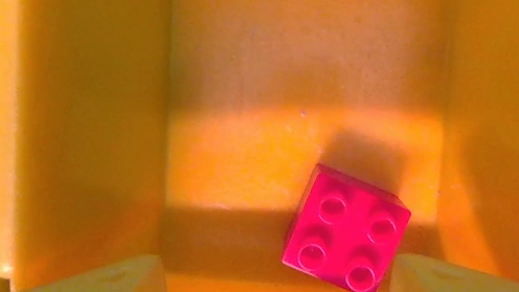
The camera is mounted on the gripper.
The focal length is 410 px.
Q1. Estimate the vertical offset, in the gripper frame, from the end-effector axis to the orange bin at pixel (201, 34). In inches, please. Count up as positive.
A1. 1.4

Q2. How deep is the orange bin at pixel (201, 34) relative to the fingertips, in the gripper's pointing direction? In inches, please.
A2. 3.1

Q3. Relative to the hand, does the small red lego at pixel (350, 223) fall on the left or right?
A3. right

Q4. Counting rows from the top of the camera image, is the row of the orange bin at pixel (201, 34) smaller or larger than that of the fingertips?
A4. Smaller

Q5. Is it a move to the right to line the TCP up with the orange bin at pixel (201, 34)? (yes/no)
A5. No

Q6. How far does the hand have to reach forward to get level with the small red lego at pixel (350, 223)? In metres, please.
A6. 0.032

